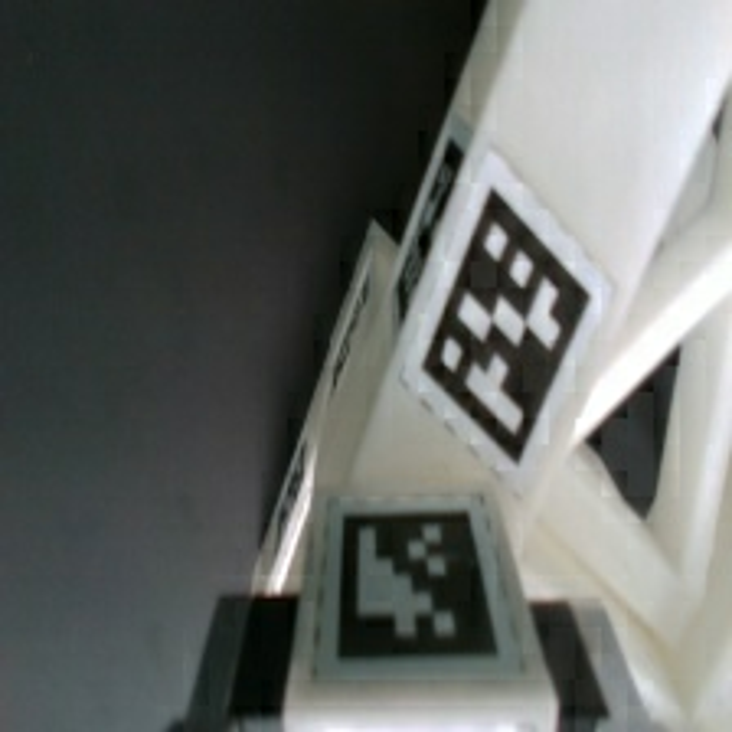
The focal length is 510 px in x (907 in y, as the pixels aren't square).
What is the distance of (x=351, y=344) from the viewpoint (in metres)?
0.141

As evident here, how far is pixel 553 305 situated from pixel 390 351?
0.090 feet

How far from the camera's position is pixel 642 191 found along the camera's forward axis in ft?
0.271

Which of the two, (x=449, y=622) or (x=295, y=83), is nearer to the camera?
(x=449, y=622)

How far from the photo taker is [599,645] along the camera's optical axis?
70 millimetres

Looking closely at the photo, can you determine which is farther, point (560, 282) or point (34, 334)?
point (34, 334)

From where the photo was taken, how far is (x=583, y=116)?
0.265 feet

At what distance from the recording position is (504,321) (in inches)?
3.37

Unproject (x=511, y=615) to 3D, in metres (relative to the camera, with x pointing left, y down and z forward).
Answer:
(-0.017, 0.018, 0.064)

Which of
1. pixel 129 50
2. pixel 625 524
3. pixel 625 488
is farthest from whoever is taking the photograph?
pixel 625 488

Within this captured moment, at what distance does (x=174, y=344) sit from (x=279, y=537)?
57 mm

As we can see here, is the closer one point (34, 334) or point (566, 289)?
point (566, 289)

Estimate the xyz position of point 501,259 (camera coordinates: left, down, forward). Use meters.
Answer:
(-0.021, -0.009, 0.084)

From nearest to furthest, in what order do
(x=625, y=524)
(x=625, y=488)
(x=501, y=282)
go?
1. (x=501, y=282)
2. (x=625, y=524)
3. (x=625, y=488)

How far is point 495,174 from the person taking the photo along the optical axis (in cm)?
8.2

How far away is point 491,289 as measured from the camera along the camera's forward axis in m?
0.085

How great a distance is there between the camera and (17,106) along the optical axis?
0.572 feet

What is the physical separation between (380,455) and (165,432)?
134 mm

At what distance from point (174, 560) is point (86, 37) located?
0.112 metres

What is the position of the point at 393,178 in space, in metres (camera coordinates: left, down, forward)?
(-0.008, -0.036, 0.180)

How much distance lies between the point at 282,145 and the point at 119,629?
13.1 centimetres

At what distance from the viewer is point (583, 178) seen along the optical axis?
3.23 inches

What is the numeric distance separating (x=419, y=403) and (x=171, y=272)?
5.02 inches
